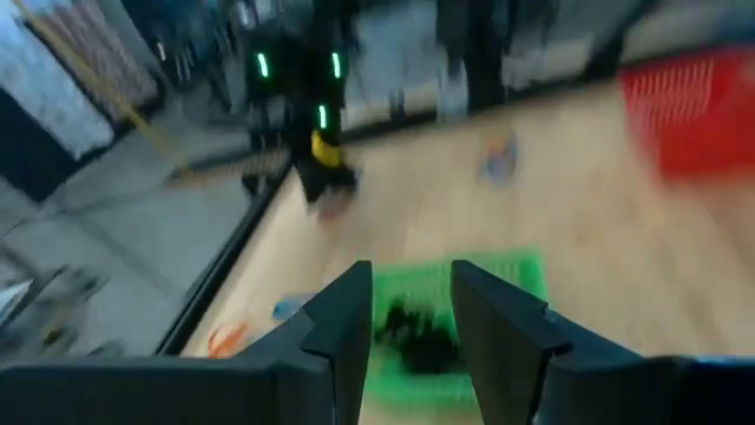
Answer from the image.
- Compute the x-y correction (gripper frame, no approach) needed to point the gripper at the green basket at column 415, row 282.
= 2.0 cm right; 11.5 cm down.
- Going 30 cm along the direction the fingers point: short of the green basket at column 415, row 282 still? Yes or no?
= No.
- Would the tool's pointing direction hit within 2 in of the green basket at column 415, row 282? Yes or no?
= No.
